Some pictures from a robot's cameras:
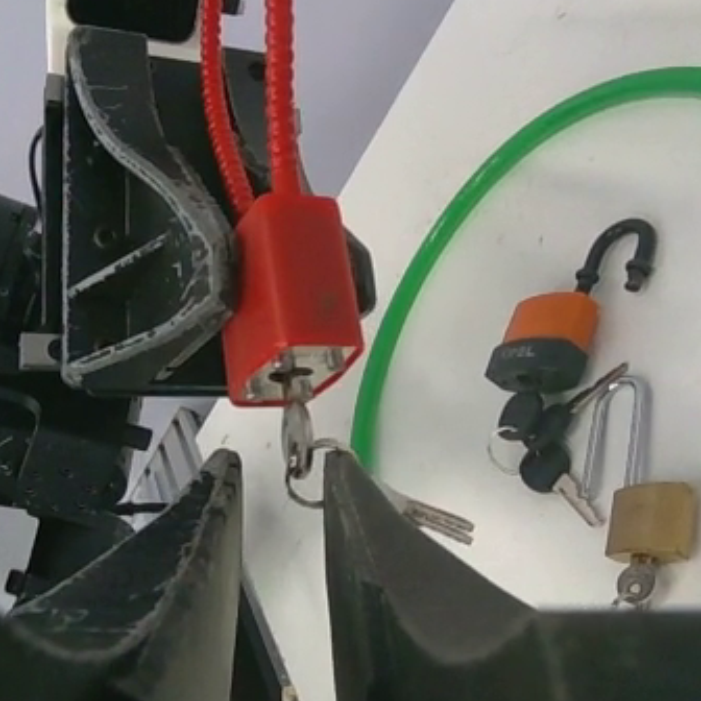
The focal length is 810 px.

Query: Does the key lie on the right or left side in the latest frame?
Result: Right.
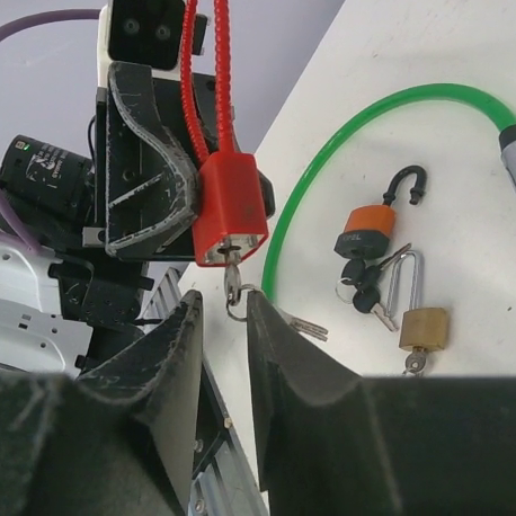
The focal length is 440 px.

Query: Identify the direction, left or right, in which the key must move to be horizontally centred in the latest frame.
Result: Left.
